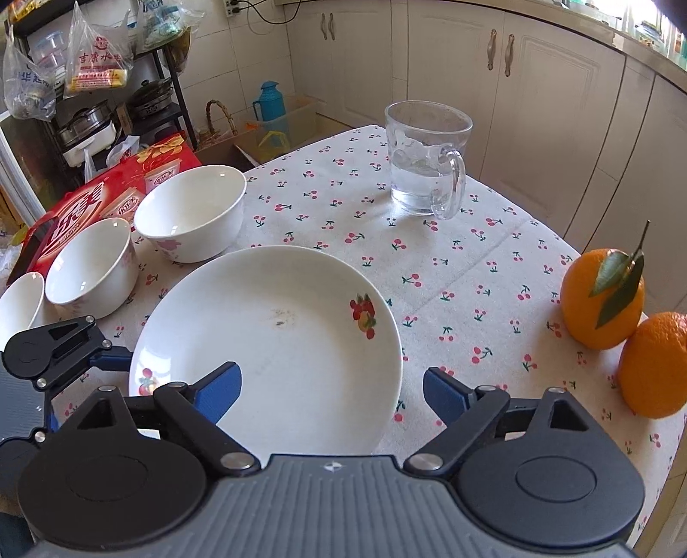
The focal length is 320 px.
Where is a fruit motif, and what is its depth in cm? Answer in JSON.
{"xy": [364, 315], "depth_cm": 21.3}
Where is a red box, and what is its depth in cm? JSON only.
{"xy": [107, 193], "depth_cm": 45.8}
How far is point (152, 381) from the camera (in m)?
0.194
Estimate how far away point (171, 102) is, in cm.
113.1
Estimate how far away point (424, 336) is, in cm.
22.5
